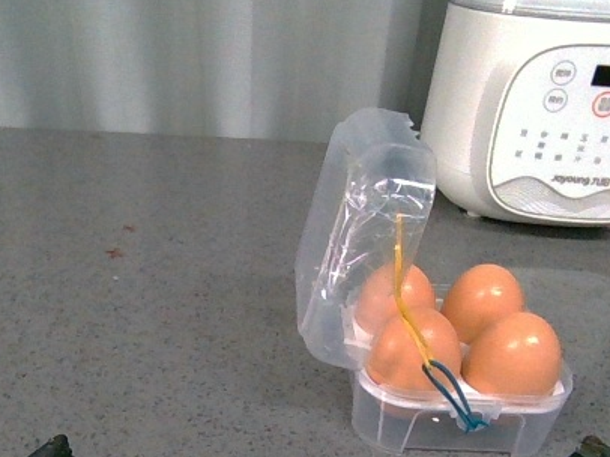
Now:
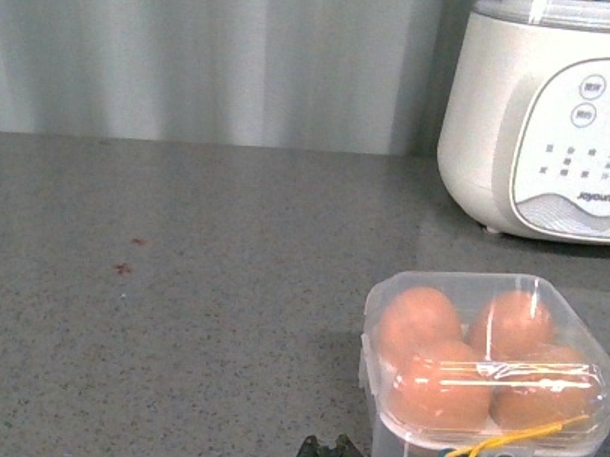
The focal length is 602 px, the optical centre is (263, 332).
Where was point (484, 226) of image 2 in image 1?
[464, 210]
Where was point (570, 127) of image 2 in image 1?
[542, 111]
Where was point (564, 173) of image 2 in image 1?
[538, 156]
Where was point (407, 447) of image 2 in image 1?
[383, 406]
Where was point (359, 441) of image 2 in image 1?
[341, 406]
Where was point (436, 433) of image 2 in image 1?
[409, 393]
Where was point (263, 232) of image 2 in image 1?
[251, 218]
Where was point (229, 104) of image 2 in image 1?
[217, 97]
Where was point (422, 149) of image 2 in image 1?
hidden
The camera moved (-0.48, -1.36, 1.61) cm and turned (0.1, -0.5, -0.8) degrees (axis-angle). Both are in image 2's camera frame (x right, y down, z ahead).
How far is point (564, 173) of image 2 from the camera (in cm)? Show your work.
Match in image 1: (538, 156)
Lens distortion: small
Corrected for the turn = (538, 156) rotated by (-0.1, 0.5, 0.8) degrees = (547, 160)
Parallax in x = 547 - 564 = -17 px
Pixels from centre = 547 - 263 = 284 px
Depth = (focal length · move right - pixels from centre · move ahead) / parallax = (602 · (-0.48) - 284 · 1.61) / (-17) = (-288.96 - 457.24) / (-17) = -746.2 / (-17) = 43.9 cm
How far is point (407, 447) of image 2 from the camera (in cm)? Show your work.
Match in image 1: (383, 406)
Lens distortion: small
Corrected for the turn = (383, 406) rotated by (-0.1, 0.5, 0.8) degrees = (387, 409)
Parallax in y = 409 - 447 = -38 px
Pixels from centre = 409 - 332 = 77 px
Depth = (focal length · move down - pixels from centre · move ahead) / parallax = (602 · (-1.36) - 77 · 1.61) / (-38) = (-818.72 - 123.97) / (-38) = -942.69 / (-38) = 24.8 cm
